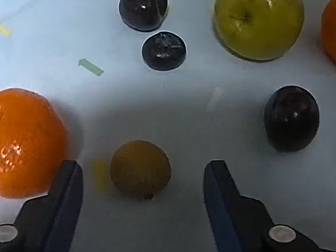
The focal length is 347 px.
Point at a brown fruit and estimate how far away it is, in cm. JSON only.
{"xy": [140, 168], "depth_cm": 12.6}
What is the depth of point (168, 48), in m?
0.174
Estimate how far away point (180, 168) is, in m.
0.140
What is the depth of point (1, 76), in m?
0.175
